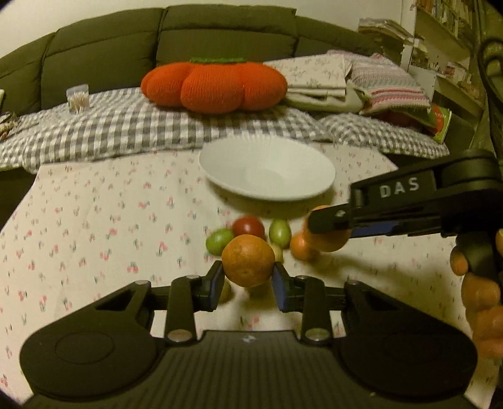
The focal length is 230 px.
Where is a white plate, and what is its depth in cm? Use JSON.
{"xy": [257, 166], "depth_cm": 39.8}
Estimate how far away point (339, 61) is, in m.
0.618
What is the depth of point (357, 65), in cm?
61.9
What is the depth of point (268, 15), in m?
0.735
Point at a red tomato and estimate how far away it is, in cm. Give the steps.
Pixel: (247, 225)
Endpoints: (232, 224), (264, 228)
Size in pixels = √((264 - 232)² + (228 - 224)²) = 32 px
Physical size ≈ 3.5 cm
Depth = focal length · physical size / size in pixels = 230 · 3.5 / 32 = 25.2 cm
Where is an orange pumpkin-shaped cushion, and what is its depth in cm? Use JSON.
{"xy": [205, 88], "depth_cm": 40.0}
